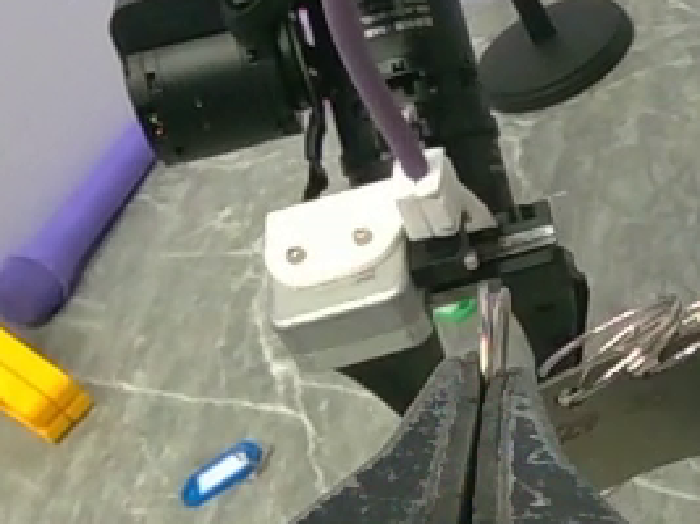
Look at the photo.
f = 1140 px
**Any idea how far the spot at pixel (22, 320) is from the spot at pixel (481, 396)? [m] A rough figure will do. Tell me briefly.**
That's roughly 0.77 m.

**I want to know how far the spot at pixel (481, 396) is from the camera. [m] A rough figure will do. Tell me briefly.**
Estimated at 0.13 m.

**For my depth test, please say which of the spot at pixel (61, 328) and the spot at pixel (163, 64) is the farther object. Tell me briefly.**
Looks like the spot at pixel (61, 328).

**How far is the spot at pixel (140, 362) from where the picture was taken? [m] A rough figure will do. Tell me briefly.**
Roughly 0.75 m from the viewpoint.

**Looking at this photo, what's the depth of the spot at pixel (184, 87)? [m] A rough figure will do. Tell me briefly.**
That's 0.40 m.

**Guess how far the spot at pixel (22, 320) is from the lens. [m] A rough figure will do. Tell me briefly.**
It's roughly 0.85 m from the lens.

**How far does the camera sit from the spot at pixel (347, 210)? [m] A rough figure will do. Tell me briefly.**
It's 0.33 m away.

